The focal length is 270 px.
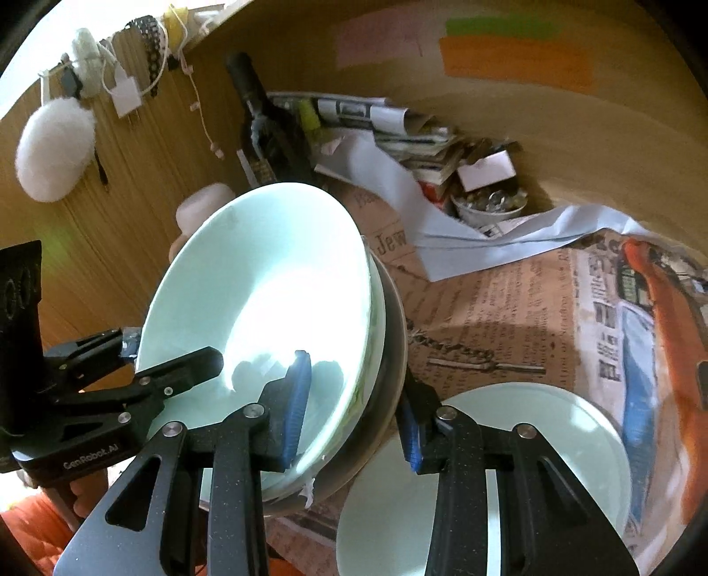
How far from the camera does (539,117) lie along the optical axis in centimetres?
23.3

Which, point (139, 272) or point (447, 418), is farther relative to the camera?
point (139, 272)

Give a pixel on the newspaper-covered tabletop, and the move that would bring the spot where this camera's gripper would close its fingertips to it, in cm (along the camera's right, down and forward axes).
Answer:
[509, 310], offset (15.7, -2.1, 10.3)

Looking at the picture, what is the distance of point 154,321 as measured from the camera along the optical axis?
138mm

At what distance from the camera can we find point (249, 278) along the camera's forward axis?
161 mm

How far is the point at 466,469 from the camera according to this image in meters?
0.052

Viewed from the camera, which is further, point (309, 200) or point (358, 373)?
point (309, 200)

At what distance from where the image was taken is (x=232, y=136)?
31.7 cm

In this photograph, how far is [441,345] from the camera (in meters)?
0.226

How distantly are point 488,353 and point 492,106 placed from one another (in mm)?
317

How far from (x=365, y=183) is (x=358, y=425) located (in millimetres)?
279

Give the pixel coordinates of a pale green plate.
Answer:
(553, 442)

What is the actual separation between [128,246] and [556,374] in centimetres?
48.0

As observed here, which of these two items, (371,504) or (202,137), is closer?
(371,504)

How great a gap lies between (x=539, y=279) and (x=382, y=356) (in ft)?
0.829

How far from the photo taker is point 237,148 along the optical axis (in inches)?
13.00

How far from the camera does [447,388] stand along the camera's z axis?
19.7cm

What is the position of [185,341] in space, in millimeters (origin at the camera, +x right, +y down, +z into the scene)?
(-100, 30, 149)

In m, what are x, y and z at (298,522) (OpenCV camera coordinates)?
(-0.034, 0.166, 0.145)
